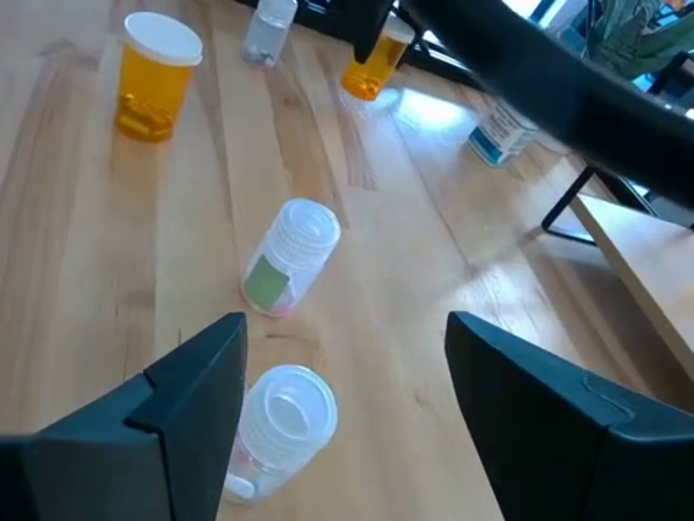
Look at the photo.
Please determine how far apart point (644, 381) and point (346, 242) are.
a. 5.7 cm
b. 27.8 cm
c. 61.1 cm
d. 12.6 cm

b

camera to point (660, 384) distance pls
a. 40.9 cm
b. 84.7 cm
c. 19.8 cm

a

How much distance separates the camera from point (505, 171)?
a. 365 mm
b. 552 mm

b

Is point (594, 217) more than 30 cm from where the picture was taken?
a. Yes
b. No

a

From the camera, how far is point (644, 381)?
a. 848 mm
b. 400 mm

b

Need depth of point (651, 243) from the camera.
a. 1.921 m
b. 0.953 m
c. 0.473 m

c

